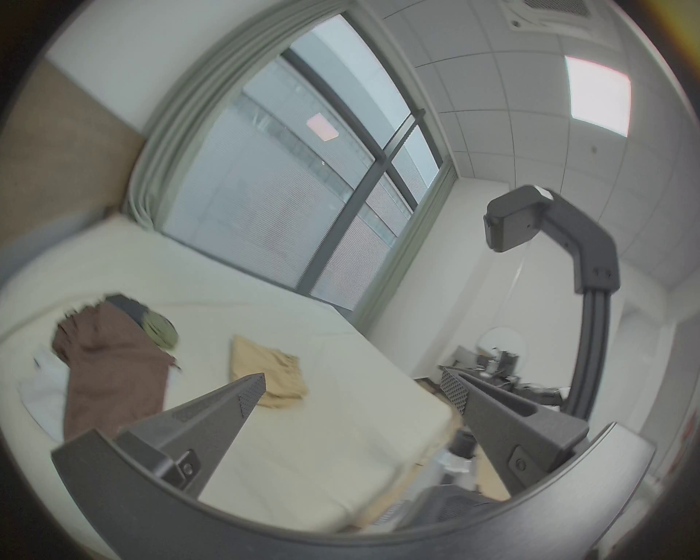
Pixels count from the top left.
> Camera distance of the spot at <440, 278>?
2.20 meters
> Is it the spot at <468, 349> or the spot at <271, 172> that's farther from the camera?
The spot at <468, 349>
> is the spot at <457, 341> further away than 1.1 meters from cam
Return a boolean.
True
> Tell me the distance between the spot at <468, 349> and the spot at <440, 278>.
0.97 meters
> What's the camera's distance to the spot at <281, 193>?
1.40 meters
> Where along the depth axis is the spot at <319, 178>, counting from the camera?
1.55 meters
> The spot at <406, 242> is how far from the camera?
2.24 meters
